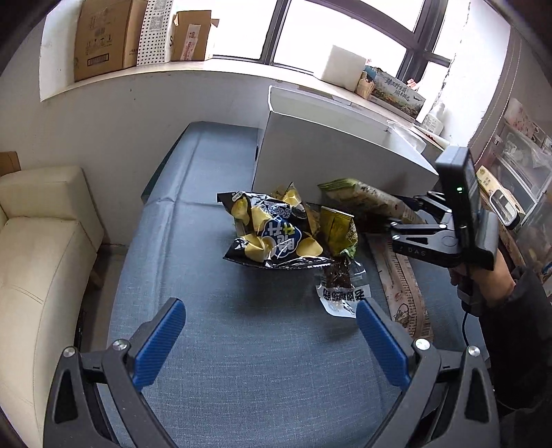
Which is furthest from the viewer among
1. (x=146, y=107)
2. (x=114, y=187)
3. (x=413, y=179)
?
(x=114, y=187)

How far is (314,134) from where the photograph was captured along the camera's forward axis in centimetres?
22.0

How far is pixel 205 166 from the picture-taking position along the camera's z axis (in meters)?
0.308

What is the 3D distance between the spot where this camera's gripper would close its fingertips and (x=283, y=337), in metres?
0.071

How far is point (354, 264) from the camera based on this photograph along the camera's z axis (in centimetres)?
24.5

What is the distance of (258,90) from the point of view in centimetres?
38.8

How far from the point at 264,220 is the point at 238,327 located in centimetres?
9.7

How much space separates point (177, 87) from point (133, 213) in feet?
1.477

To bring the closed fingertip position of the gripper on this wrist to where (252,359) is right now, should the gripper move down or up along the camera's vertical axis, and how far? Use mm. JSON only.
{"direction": "down", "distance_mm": 66}

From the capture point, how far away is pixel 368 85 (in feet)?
1.935

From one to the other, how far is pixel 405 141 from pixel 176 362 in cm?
50.5

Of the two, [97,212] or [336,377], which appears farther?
[97,212]

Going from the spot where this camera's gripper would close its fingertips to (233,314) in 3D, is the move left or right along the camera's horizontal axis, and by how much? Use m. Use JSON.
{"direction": "left", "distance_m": 0.035}

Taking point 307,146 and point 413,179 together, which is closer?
point 307,146

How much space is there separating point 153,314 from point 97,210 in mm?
698

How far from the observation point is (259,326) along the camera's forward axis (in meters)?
0.177

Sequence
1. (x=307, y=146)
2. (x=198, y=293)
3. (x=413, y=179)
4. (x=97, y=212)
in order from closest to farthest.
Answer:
1. (x=198, y=293)
2. (x=307, y=146)
3. (x=413, y=179)
4. (x=97, y=212)

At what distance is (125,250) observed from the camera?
75.5 centimetres

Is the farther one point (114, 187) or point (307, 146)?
point (114, 187)

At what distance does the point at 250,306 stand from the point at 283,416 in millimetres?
106

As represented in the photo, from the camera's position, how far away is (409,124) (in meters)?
0.604

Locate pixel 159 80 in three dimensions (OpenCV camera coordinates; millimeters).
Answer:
(-252, -356, 324)

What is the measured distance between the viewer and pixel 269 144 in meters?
0.233

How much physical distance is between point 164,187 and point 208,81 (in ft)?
0.959

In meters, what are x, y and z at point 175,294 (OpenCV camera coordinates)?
(-0.089, 0.051, 0.176)

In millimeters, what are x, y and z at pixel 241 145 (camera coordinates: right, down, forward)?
(-59, -182, 380)

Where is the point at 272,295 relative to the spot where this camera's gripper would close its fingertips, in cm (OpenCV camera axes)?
(0.0, 2.0, 6.9)
